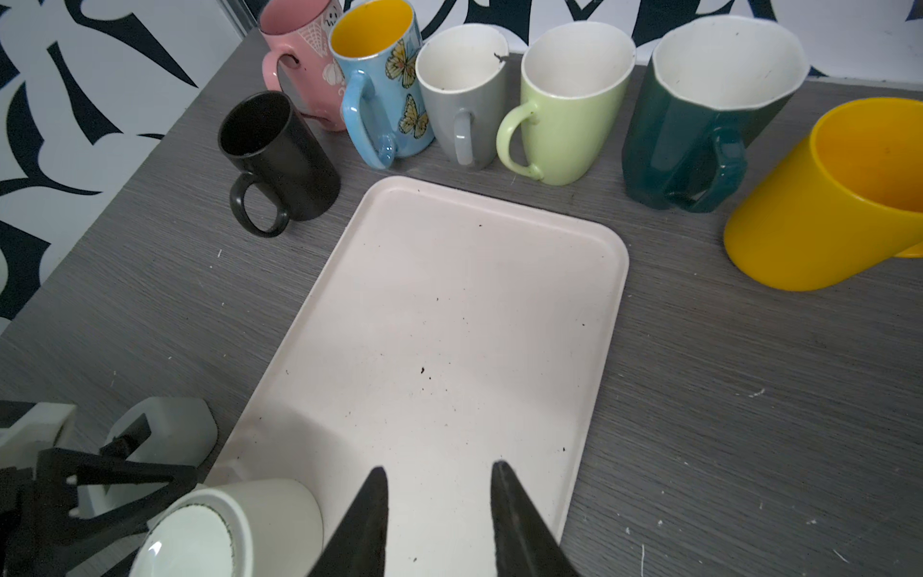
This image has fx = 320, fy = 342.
In the direction the gripper is pointing, how far off is the black mug near (303,181)? I need it in meters.
0.284 m
Aligning with the black mug near (303,181). Lateral correction? Vertical correction? I need it in meters.
left 0.150 m and up 0.033 m
By how much, and which way, is the tray near (434,371) off to the side of the gripper? I need it in meters.
left 0.011 m
Tell me the along-axis distance from the gripper's tips to the tray near (434,371). I need it in meters.
0.160 m
